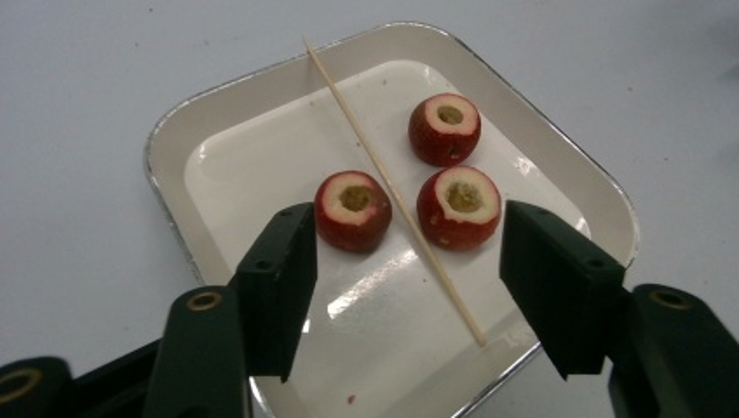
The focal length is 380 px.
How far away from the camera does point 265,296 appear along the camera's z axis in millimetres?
67

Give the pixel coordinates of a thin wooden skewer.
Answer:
[393, 197]

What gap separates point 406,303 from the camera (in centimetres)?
13.6

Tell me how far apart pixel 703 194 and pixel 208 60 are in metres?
0.247

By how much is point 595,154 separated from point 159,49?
0.223 metres

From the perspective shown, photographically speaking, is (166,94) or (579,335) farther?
(166,94)

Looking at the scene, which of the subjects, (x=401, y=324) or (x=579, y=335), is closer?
(x=579, y=335)

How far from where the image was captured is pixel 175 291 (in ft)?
0.441

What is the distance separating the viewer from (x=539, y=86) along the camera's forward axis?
0.661 ft

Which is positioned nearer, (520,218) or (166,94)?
(520,218)

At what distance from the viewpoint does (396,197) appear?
0.155 m

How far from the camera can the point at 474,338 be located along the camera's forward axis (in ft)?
0.435

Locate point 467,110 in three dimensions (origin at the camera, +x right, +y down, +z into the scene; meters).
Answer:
(0.041, -0.041, 0.158)

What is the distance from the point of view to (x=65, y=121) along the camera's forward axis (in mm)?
166

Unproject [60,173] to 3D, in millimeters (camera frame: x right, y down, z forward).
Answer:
(-127, -15, 153)

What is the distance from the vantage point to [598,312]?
6.6 centimetres

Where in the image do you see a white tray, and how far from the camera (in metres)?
(216,122), 0.163 metres

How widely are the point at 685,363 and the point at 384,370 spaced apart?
3.53 inches

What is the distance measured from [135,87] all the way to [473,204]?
16.4cm
